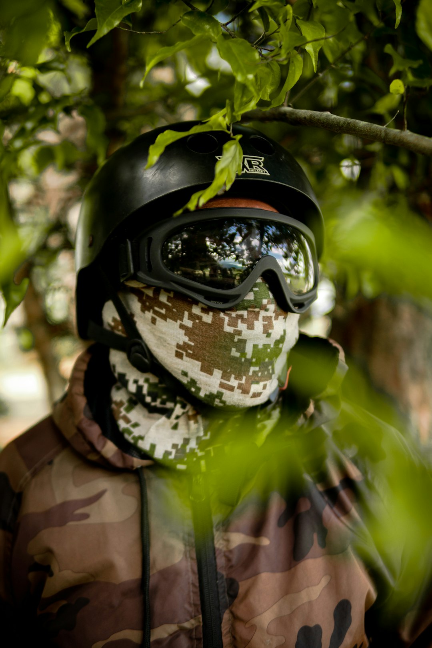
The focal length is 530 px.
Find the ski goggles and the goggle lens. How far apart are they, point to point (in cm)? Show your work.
Ski goggles: at (227, 258), depth ≈ 49.1 cm
Goggle lens: at (238, 252), depth ≈ 49.4 cm
Difference in the image plane ≈ 1.2 cm
Depth difference = 49.4 − 49.1 = 0.3 cm
Distance = √(difference in the image plane² + depth difference²) = √(1.2² + 0.3²) = 1.2 cm
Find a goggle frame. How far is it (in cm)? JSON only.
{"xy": [267, 267], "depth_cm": 49.5}
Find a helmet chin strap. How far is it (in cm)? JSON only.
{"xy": [135, 345], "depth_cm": 51.5}
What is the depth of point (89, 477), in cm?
50.7
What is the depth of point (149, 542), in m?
0.47
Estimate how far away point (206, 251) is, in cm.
49.0
